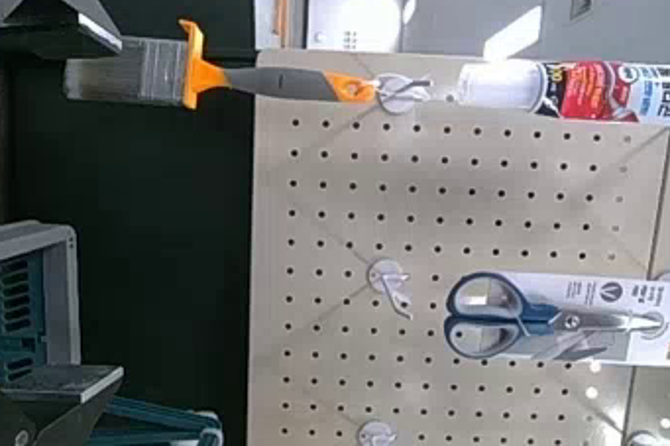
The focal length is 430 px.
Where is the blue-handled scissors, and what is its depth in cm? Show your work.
Position in the image: (496, 317)
Edge pixels: (448, 316), (647, 316)
Apparent size = 647 - 448 = 199 px
Real size ≈ 16.1 cm
Depth = focal length * real size / apparent size = 430 * 16.1 / 199 = 34.8 cm
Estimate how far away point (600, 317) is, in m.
0.340
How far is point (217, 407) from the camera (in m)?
0.461
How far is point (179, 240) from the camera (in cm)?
43.6
